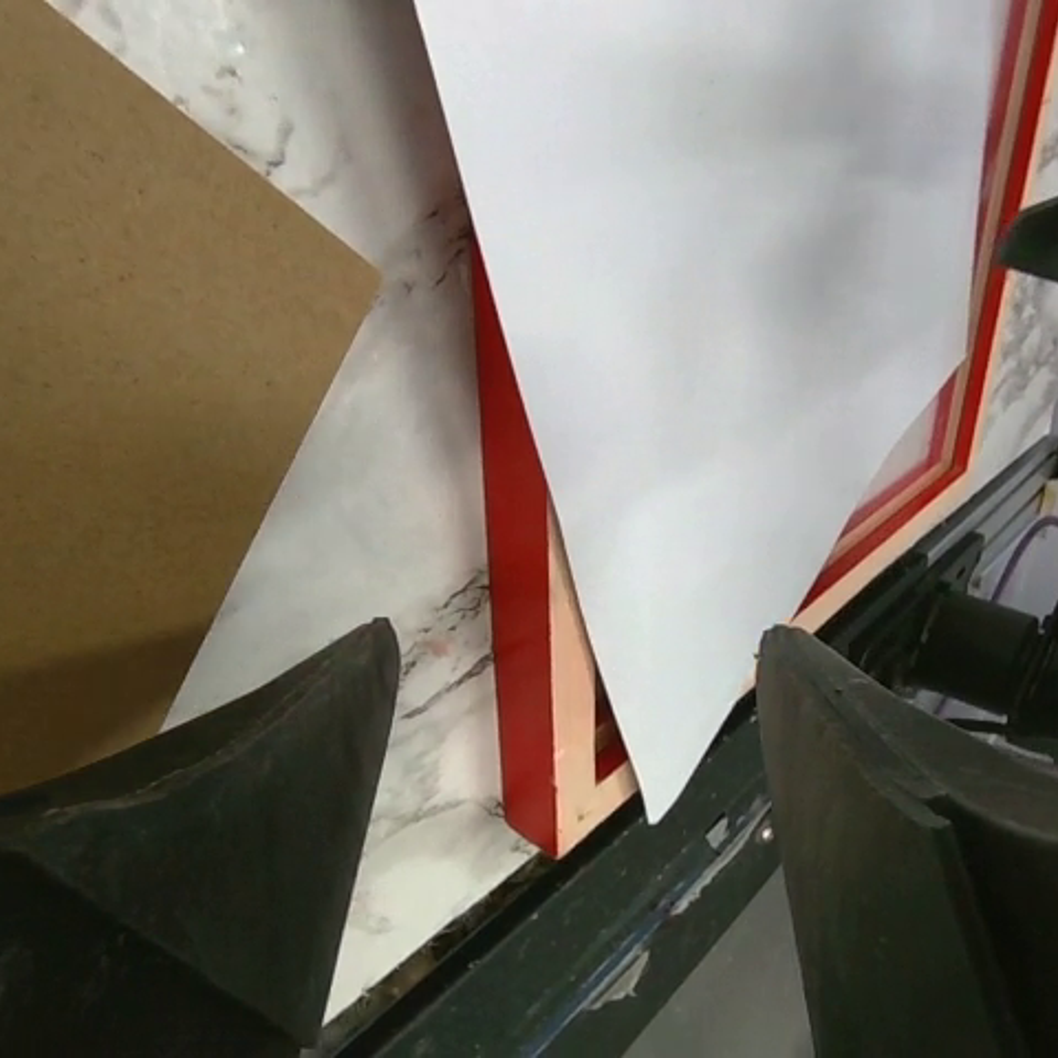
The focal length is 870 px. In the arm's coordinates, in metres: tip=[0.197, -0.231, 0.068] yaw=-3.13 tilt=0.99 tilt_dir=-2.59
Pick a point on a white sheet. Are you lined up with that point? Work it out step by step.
White sheet: pixel (724, 192)
Spot straight below the gripper: (376, 562)
Gap right in the image ≈ 0.109 m
Gap up in the image ≈ 0.068 m
Image right, in the arm's axes = (cos(yaw), sin(yaw)) = (cos(-3.13), sin(-3.13)) = (-1.000, -0.012)
Image up, in the arm's axes = (-sin(yaw), cos(yaw)) = (0.012, -1.000)
Move = gap right * image right + gap up * image up = 0.109 * (-1.000, -0.012) + 0.068 * (0.012, -1.000) = (-0.108, -0.069) m
New position = tip + move = (0.197, -0.231) + (-0.108, -0.069) = (0.089, -0.300) m
Distance to move = sqrt((-0.108)^2 + (-0.069)^2) = 0.128 m
Lined up (within 0.02 m)? 0.128 >= 0.02, so no
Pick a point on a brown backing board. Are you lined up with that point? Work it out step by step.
Brown backing board: pixel (135, 320)
Spot straight below the gripper: (376, 562)
Gap right in the image ≈ -0.039 m
Gap up in the image ≈ 0.056 m
Image right, in the arm's axes = (cos(yaw), sin(yaw)) = (cos(-3.13), sin(-3.13)) = (-1.000, -0.012)
Image up, in the arm's axes = (-sin(yaw), cos(yaw)) = (0.012, -1.000)
Move = gap right * image right + gap up * image up = -0.039 * (-1.000, -0.012) + 0.056 * (0.012, -1.000) = (0.040, -0.056) m
New position = tip + move = (0.197, -0.231) + (0.040, -0.056) = (0.237, -0.287) m
Distance to move = sqrt(0.040^2 + (-0.056)^2) = 0.069 m
Lined up (within 0.02 m)? 0.069 >= 0.02, so no
